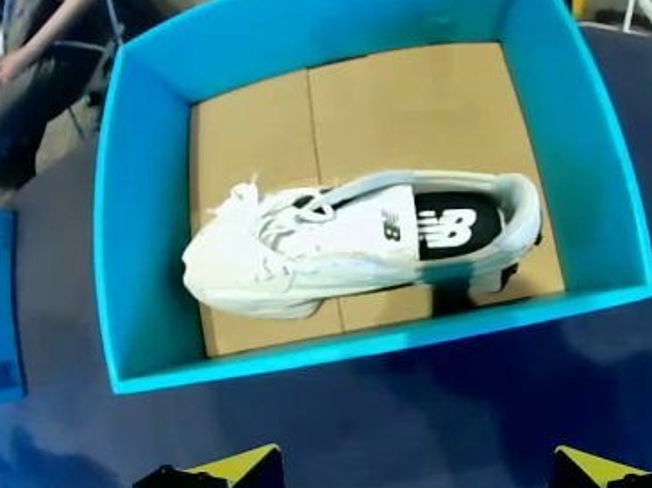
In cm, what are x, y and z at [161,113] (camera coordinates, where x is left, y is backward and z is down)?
(17.7, -35.3, -14.0)

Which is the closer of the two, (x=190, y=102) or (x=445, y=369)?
(x=445, y=369)

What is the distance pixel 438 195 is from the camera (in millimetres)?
288

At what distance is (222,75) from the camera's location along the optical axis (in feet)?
1.23

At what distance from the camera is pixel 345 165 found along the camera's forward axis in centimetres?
36.0

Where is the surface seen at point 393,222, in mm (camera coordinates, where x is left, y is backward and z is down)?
(-43, -241, -14)

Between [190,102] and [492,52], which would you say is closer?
[492,52]

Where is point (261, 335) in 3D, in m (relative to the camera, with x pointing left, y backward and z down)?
(0.063, -0.349, 0.084)

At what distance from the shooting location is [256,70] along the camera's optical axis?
0.38 m

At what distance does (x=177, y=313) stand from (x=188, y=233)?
89 millimetres

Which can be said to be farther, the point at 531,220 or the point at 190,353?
the point at 190,353

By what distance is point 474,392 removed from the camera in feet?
0.98

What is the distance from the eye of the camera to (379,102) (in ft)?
1.20

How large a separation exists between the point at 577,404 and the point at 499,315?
20.6 centimetres

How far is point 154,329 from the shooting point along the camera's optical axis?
291mm

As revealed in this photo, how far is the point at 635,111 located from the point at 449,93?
22.5cm

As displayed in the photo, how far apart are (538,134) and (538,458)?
1.035 ft

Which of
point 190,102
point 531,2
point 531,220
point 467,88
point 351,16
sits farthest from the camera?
point 190,102

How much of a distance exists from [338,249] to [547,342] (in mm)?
212

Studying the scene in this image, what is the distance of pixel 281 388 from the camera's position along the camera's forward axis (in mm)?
340

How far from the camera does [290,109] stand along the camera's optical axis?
38.4 cm

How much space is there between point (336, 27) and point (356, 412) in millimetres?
368

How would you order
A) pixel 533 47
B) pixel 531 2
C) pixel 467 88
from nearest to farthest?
1. pixel 531 2
2. pixel 533 47
3. pixel 467 88
